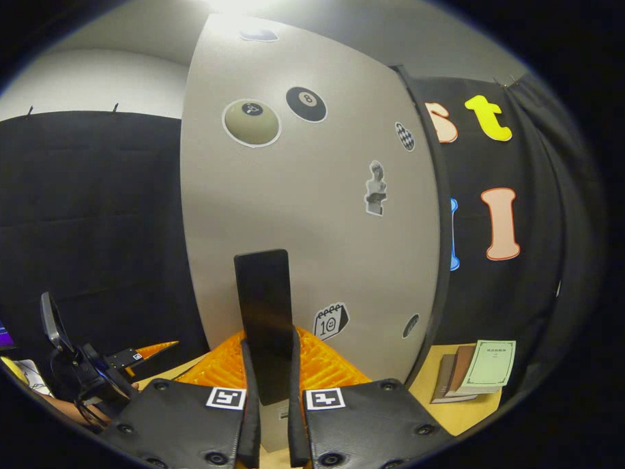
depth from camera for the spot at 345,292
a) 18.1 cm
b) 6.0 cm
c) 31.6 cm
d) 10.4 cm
a
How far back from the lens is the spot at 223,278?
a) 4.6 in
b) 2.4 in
a
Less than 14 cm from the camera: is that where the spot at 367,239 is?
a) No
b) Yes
a
